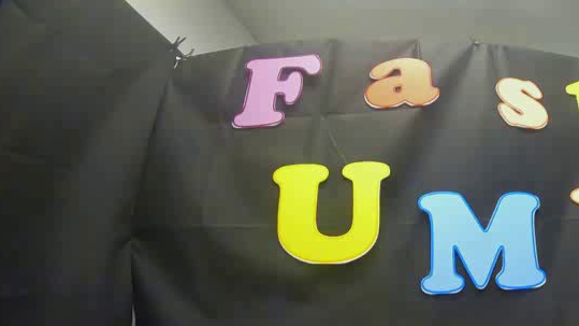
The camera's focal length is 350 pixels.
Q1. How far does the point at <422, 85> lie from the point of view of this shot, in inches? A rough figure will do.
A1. I'd estimate 42 inches.

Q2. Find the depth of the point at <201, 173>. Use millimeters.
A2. Around 1055 millimeters.

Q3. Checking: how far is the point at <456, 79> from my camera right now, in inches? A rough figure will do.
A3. It's about 41 inches away.

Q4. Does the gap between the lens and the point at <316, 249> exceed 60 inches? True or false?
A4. False.

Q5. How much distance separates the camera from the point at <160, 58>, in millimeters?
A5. It's 1269 millimeters away.

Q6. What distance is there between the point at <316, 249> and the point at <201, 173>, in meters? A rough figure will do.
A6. ~0.44 meters

